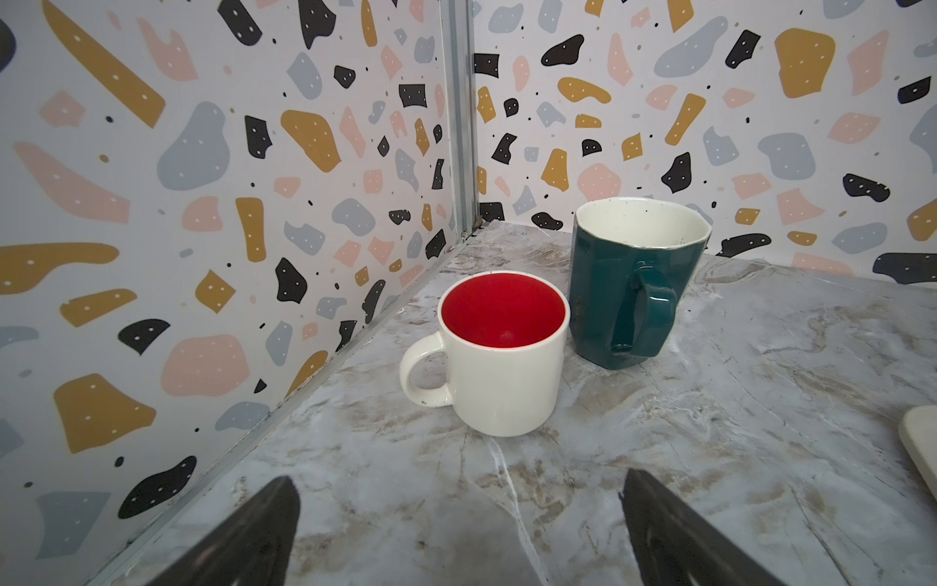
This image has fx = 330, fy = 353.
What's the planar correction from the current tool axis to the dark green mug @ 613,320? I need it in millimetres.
The gripper should go 106 mm right and 25 mm down.

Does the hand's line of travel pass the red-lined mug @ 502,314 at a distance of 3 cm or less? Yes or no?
No.

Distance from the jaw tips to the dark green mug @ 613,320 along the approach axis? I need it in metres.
About 0.139 m.

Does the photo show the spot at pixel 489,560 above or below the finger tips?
In the photo, the spot at pixel 489,560 is below the finger tips.

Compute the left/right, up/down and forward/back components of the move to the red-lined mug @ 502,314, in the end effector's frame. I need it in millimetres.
In the end effector's own frame, reaching the red-lined mug @ 502,314 takes a move of 31 mm right, 32 mm down and 161 mm forward.

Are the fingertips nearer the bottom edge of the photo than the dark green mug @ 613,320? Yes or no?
Yes.

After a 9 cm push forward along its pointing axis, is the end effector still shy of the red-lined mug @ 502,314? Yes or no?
Yes.

